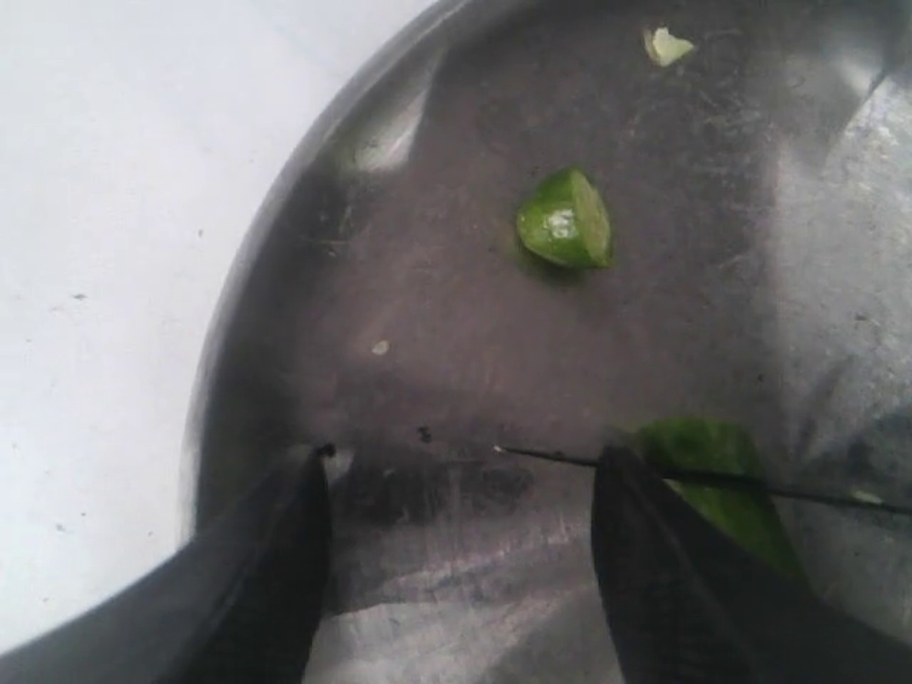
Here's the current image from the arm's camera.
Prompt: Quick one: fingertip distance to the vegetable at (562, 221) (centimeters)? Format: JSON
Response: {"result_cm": 6.2}

